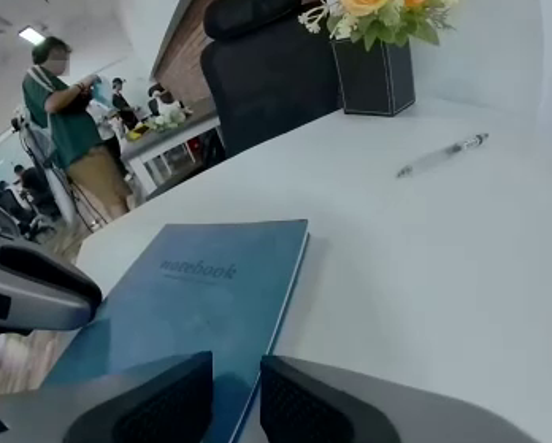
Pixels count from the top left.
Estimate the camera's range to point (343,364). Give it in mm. I'd estimate 103mm.
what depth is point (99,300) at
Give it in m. That's 0.155m.
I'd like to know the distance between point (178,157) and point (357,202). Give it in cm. It's about 341.9cm.
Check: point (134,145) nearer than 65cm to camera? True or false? false
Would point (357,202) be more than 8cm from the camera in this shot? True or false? true
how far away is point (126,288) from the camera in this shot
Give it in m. 0.147m.
